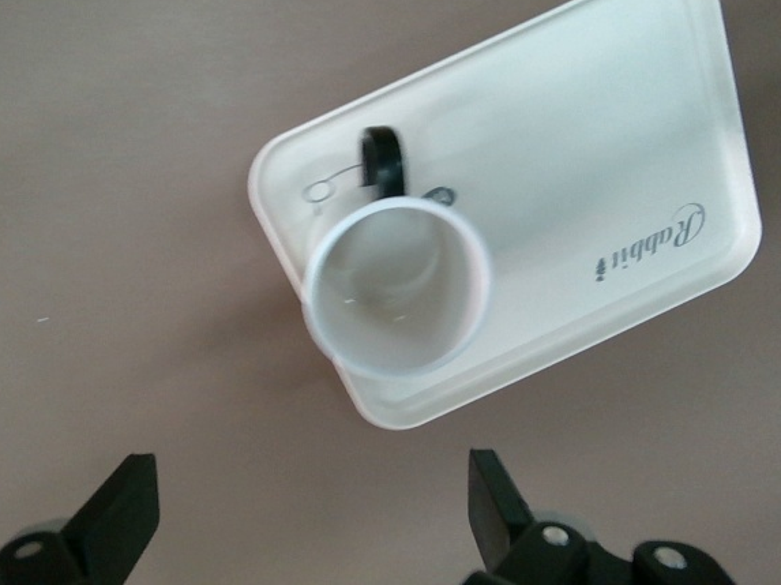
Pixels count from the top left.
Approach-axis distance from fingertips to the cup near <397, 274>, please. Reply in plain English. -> Something like 7.6 inches.
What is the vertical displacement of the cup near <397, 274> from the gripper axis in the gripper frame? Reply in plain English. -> The cup near <397, 274> is 1.5 inches up.
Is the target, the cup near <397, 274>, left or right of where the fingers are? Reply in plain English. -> Right.
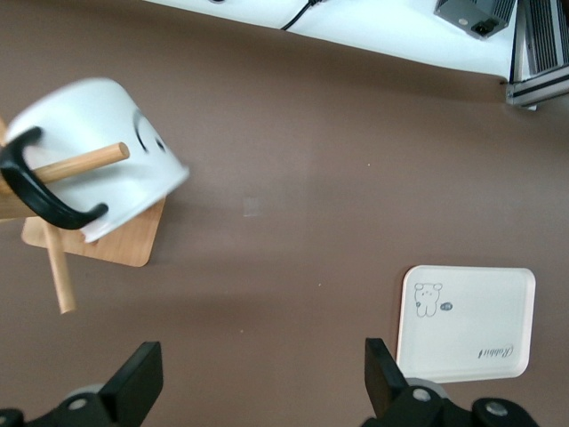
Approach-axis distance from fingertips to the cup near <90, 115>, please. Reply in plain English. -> Something like 2.3 inches.
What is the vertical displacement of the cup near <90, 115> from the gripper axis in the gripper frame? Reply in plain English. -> The cup near <90, 115> is 4.8 inches up.
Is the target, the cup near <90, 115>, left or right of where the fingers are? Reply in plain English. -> Left.
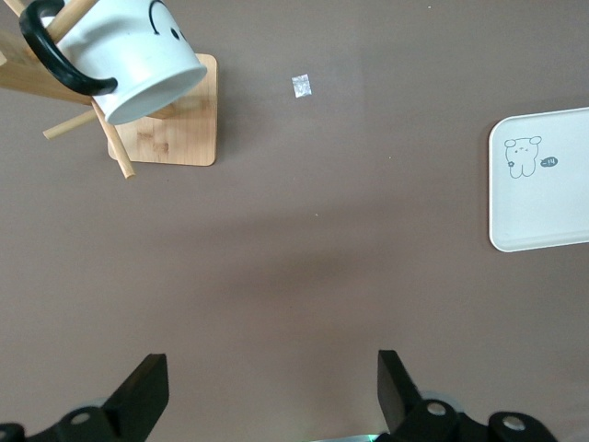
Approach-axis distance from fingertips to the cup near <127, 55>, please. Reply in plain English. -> Something like 3.6 inches.
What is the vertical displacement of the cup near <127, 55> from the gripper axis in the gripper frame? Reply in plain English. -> The cup near <127, 55> is 6.7 inches up.
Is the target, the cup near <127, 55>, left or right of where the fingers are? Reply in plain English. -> Left.
